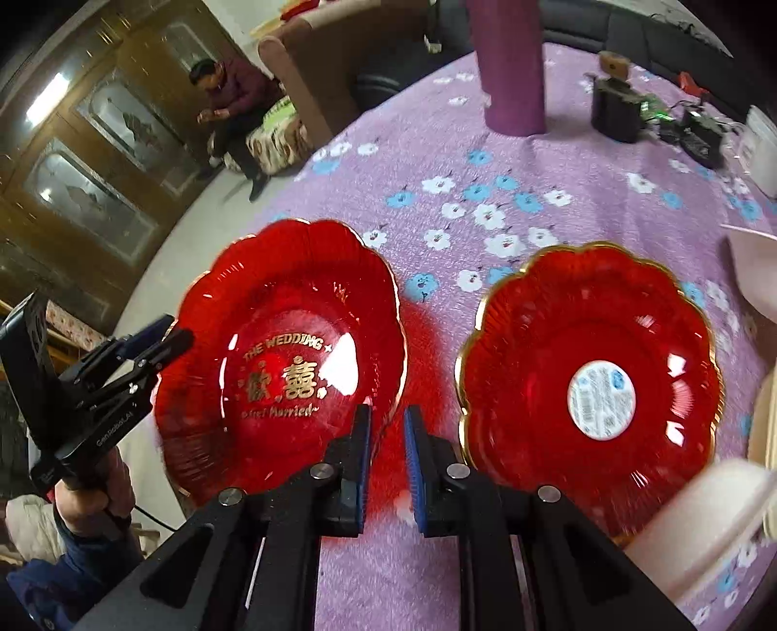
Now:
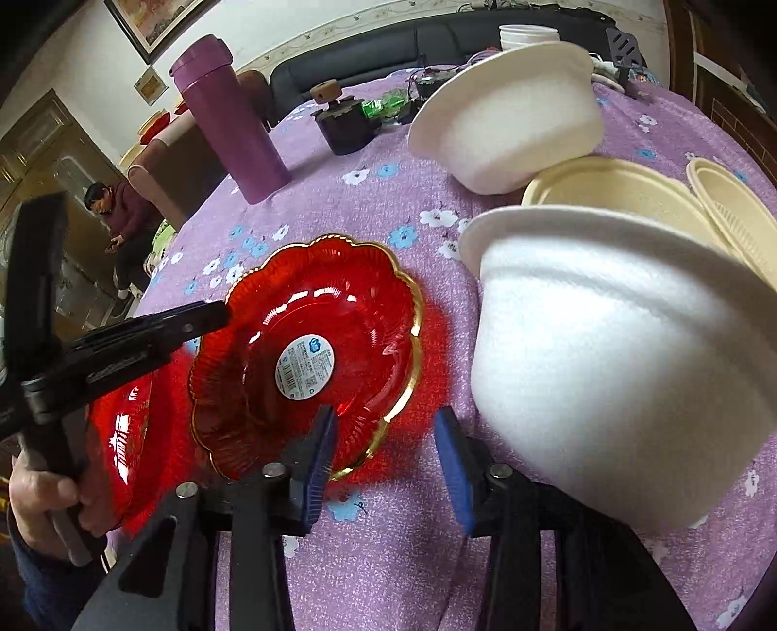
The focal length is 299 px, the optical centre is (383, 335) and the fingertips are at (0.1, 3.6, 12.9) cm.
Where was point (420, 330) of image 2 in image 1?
[717, 432]
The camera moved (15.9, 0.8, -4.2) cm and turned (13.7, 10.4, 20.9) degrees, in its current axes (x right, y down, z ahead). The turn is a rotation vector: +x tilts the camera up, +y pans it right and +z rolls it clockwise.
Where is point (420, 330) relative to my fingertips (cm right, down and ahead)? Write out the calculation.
Match in image 1: (717, 432)
Lens distortion: too large to triangulate
Depth ≈ 13.9 cm
Right of the camera = (x - centre x) · depth / focal length = (420 - 383) · 13.9 / 299 = 1.7 cm
Down from the camera = (y - centre y) · depth / focal length = (330 - 335) · 13.9 / 299 = -0.2 cm
From the fingertips = (right, down, depth) - fingertips = (1.7, -0.2, 13.9) - (0.1, 3.6, 12.9) = (1.6, -3.8, 1.0) cm
Between the fingers? no
